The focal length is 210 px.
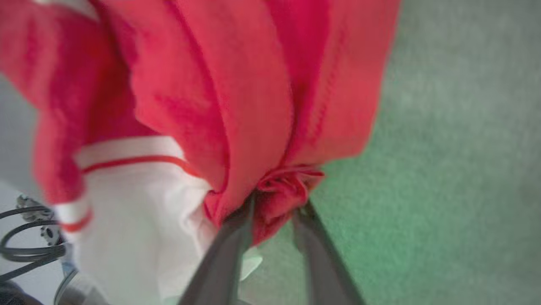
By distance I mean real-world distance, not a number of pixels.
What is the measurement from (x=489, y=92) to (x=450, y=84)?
0.02 m

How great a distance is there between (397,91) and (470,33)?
0.113ft

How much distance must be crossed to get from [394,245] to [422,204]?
0.081 feet

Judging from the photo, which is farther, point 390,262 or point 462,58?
point 390,262

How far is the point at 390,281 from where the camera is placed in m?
0.10

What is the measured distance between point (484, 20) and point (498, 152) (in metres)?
0.05

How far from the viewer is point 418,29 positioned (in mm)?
82

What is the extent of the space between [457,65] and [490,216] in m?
0.07

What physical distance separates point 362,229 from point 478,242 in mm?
51

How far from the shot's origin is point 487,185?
0.290 feet

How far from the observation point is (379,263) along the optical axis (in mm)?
106

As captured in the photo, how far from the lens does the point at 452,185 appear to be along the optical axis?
9.3cm

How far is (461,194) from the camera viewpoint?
93mm

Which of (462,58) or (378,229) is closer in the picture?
(462,58)

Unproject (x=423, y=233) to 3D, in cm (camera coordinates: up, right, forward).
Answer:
(-3.9, 7.5, 10.0)

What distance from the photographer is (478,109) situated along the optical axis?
0.272ft

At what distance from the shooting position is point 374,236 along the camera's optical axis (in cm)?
10.5

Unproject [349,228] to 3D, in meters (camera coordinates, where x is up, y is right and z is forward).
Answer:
(-0.038, 0.041, 0.106)

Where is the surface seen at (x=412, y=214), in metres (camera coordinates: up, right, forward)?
(-0.030, 0.070, 0.100)

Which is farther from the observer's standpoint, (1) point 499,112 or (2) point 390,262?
(2) point 390,262

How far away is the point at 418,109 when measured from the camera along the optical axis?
89 millimetres
